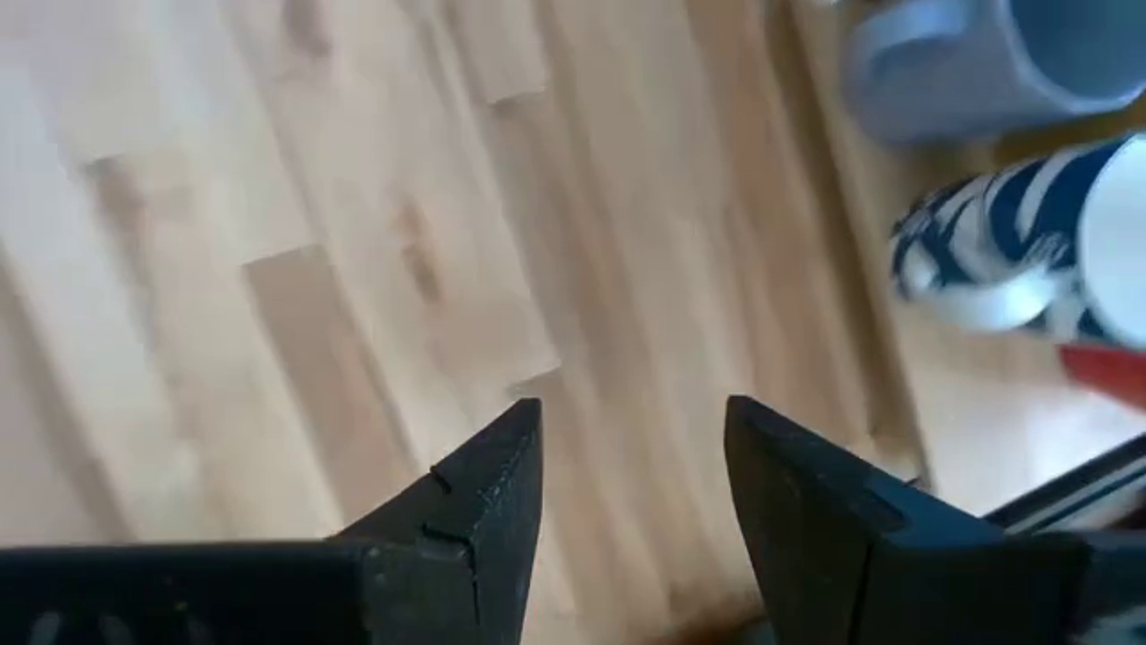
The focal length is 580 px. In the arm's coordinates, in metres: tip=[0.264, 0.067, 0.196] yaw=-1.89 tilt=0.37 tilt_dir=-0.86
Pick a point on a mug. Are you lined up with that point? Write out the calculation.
Mug: at (1021, 242)
Going straight down, the gripper lands at: (528, 340)
Error right in the image ≈ 0.182 m
Error up in the image ≈ 0.046 m
Image right, in the arm's axes = (cos(yaw), sin(yaw)) = (cos(-1.89), sin(-1.89)) = (-0.314, -0.949)
Image up, in the arm's axes = (-sin(yaw), cos(yaw)) = (0.949, -0.314)
Move = error right * image right + error up * image up = 0.182 * (-0.314, -0.949) + 0.046 * (0.949, -0.314) = (-0.013, -0.187) m
Target = tip + move = (0.264, 0.067) + (-0.013, -0.187) = (0.251, -0.120) m
Length of the move = sqrt((-0.013)^2 + (-0.187)^2) = 0.187 m
Lined up (within 0.02 m)? 0.187 >= 0.02, so no
